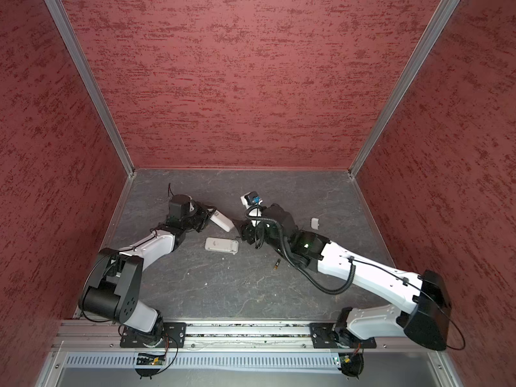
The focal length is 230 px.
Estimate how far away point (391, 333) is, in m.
0.539
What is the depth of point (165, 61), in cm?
85.4
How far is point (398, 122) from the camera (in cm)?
95.9
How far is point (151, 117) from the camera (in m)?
1.036
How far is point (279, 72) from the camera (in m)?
0.877
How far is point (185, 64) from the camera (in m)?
0.857
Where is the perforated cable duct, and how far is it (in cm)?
(70, 358), 71.4 cm
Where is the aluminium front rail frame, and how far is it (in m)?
(74, 336), 0.765 m
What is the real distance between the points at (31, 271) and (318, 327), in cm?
88.4
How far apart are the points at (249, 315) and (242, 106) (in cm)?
80.1
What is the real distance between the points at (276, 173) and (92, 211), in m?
0.866
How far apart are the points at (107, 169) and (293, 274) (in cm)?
91.4
